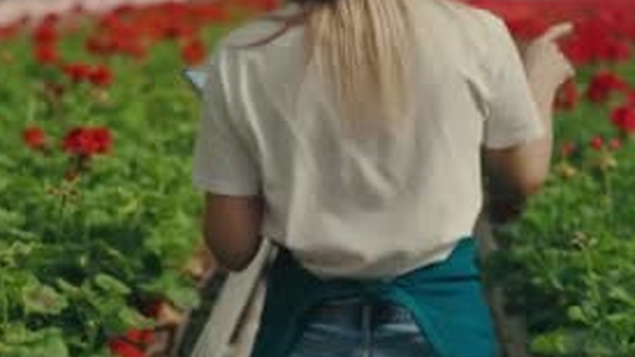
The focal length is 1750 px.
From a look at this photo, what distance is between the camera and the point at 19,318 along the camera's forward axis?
2787 millimetres

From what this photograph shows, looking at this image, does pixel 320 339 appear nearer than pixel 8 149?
Yes

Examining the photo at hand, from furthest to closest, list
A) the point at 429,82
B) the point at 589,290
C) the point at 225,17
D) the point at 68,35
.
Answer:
1. the point at 225,17
2. the point at 68,35
3. the point at 589,290
4. the point at 429,82

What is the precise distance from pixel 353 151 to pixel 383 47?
0.43ft

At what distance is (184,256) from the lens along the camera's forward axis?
10.6ft

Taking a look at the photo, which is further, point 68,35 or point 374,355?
point 68,35

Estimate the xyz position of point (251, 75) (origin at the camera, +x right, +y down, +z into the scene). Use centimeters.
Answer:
(-8, -12, 208)

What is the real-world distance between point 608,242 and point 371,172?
3.56 ft

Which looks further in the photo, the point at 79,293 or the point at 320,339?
the point at 79,293

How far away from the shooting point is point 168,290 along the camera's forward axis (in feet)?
9.78

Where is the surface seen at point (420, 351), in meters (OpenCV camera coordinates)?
(0.12, 0.21, 2.11)

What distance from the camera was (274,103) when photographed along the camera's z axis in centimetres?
208

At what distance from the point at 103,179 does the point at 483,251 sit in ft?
4.37

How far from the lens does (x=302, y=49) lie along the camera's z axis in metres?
2.07

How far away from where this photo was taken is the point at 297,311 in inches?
84.3

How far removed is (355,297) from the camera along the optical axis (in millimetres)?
2129

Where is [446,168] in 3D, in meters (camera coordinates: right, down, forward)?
(0.15, -0.01, 2.10)

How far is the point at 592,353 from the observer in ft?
7.61

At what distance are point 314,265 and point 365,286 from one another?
7cm

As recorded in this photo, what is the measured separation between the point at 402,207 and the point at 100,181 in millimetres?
1772

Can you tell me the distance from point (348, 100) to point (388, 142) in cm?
8

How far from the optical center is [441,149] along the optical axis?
2.09 meters

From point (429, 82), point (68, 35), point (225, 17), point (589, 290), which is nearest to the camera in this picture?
point (429, 82)
